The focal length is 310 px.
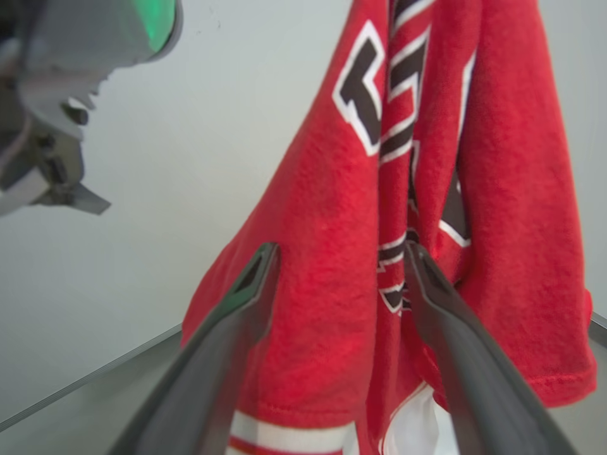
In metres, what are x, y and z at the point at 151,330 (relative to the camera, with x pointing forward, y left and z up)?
(0.565, 0.267, -0.182)

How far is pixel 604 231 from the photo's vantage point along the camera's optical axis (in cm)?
42.8

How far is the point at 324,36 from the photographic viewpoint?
0.467 meters

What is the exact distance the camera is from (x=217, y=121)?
1.461 feet

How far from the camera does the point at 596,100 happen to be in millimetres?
378

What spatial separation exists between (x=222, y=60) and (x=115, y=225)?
0.868ft

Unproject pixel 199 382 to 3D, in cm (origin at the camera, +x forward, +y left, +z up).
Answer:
(6.6, 2.2, -3.3)

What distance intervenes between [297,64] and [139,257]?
0.376 metres

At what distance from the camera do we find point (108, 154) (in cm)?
39.4

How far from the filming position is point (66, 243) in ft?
1.376

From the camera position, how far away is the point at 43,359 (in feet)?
1.583

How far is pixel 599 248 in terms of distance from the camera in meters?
0.442

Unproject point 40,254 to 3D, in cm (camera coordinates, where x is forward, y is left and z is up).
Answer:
(41.2, 33.5, -3.4)

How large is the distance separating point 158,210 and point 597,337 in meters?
0.764

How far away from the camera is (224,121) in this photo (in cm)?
45.0

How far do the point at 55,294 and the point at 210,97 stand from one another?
0.345m

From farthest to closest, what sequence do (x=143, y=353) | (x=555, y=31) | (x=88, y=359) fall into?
(x=143, y=353)
(x=88, y=359)
(x=555, y=31)

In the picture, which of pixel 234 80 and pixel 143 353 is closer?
pixel 234 80

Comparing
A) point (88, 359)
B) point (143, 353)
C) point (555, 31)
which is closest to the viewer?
point (555, 31)

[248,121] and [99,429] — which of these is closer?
[248,121]

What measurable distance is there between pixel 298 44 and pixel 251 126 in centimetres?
13.7

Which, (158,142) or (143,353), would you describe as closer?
(158,142)

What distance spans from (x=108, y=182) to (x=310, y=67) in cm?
33.0
